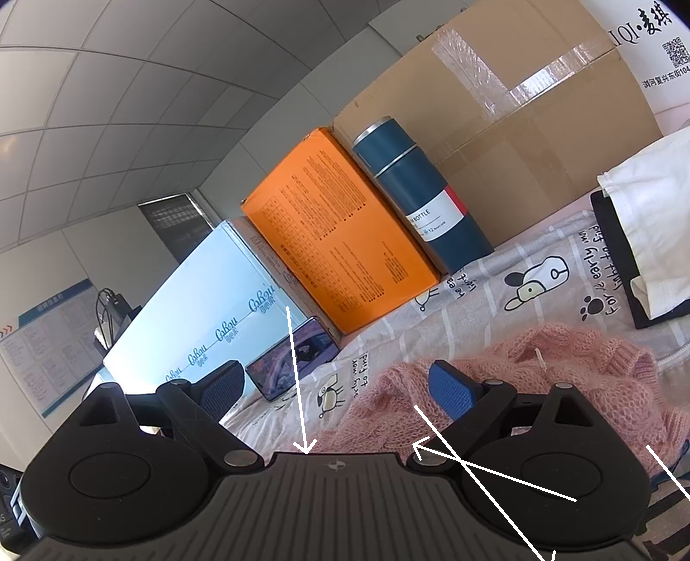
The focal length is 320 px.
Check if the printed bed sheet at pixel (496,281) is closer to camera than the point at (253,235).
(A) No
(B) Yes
(B)

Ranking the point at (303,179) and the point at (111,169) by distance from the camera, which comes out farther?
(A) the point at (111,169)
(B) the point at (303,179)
(A)

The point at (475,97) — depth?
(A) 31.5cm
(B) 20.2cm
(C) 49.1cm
(A)

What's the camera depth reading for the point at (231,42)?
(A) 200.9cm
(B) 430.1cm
(A)

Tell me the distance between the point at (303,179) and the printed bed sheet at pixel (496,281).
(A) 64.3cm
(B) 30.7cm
(B)

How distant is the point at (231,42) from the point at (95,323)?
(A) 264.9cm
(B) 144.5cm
(A)

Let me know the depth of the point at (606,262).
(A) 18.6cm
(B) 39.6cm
(A)

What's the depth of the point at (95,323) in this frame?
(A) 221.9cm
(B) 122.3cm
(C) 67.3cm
(A)

